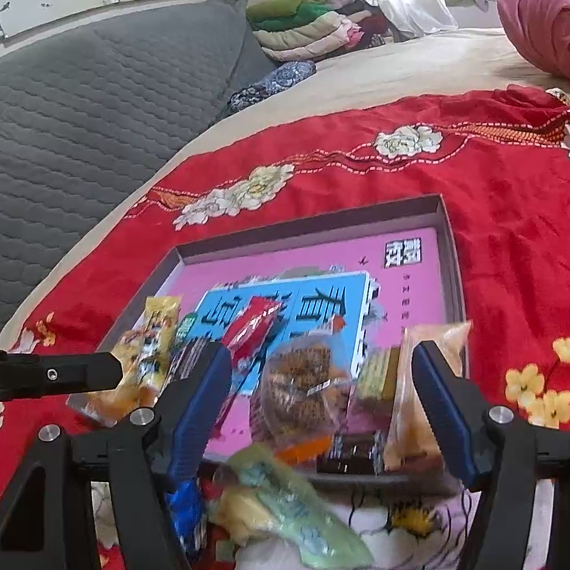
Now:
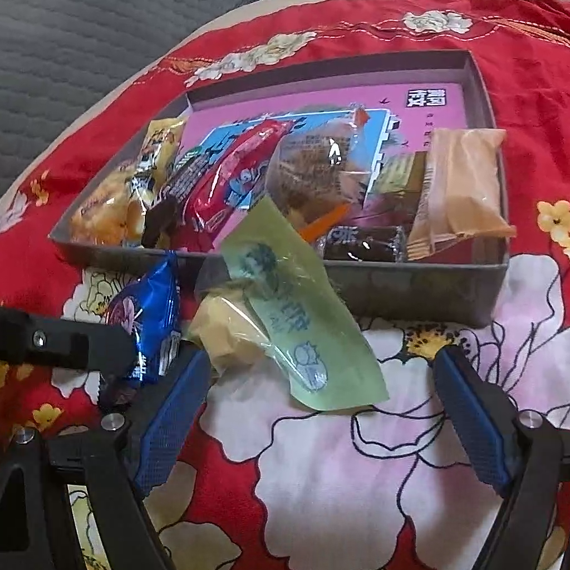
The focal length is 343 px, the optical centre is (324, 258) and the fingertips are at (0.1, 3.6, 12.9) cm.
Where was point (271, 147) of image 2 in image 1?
[262, 334]
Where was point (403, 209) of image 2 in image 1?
[381, 413]
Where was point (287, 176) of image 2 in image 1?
[278, 396]
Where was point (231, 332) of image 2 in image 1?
[248, 524]
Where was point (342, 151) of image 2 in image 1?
[323, 363]
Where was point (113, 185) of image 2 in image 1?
[122, 361]
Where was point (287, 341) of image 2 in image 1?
[294, 523]
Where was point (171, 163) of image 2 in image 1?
[172, 343]
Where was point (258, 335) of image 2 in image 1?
[270, 521]
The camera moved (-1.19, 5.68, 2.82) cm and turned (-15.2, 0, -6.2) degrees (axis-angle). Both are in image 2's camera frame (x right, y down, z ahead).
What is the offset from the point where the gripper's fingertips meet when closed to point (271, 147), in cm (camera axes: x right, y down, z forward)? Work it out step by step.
Match in image 1: (262, 334)
Lens distortion: too large to triangulate
Depth ≈ 21.2 cm
Right of the camera ≈ -3.4 cm
Down from the camera ≈ -7.2 cm
Offset = (right, down, depth) − fingertips = (-3.4, -7.2, 21.2) − (0.1, 3.6, 12.9) = (-3.5, -10.8, 8.3) cm
Between the fingers? no
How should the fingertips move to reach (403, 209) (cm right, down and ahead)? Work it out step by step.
Match in image 1: (381, 413)
Lens distortion: too large to triangulate
Depth ≈ 14.3 cm
Right of the camera = (x − centre x) × depth ÷ focal length = (403 − 324) × 14.3 ÷ 343 = 3.3 cm
Down from the camera = (y − centre y) × depth ÷ focal length = (209 − 258) × 14.3 ÷ 343 = -2.0 cm
Offset = (right, down, depth) − fingertips = (3.3, -2.0, 14.3) − (0.1, 3.6, 12.9) = (3.2, -5.6, 1.4) cm
Between the fingers? no
